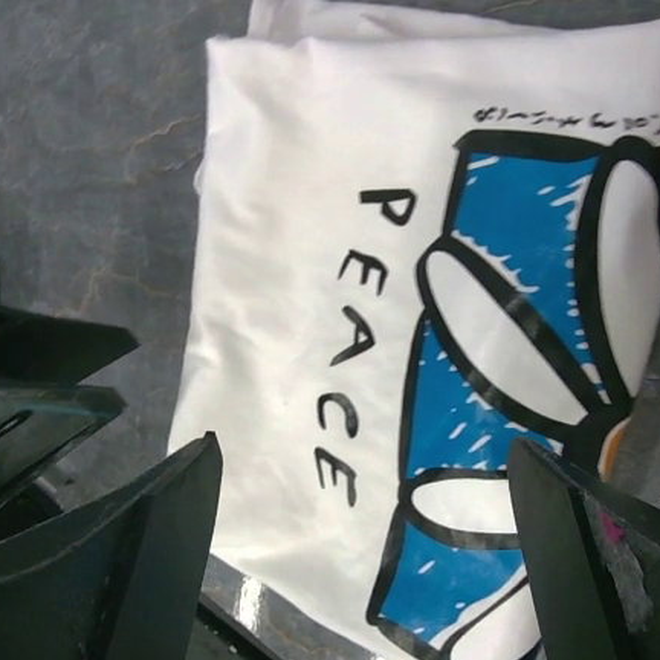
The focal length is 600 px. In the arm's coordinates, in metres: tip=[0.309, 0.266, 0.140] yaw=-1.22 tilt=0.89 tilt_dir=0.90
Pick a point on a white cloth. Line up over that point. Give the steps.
White cloth: pixel (443, 225)
Where the gripper would land: (484, 399)
Offset right in the picture ~ -0.019 m
Offset up in the picture ~ 0.062 m
Picture right, in the arm's axes = (cos(yaw), sin(yaw)) = (cos(-1.22), sin(-1.22)) = (0.344, -0.939)
Picture up, in the arm's axes = (-sin(yaw), cos(yaw)) = (0.939, 0.344)
Move = offset right * picture right + offset up * picture up = -0.019 * (0.344, -0.939) + 0.062 * (0.939, 0.344) = (0.052, 0.039) m
Target = tip + move = (0.309, 0.266) + (0.052, 0.039) = (0.361, 0.305) m
Distance to move = sqrt(0.052**2 + 0.039**2) = 0.065 m
Lined up already (within 0.02 m)? 0.065 >= 0.02, so no
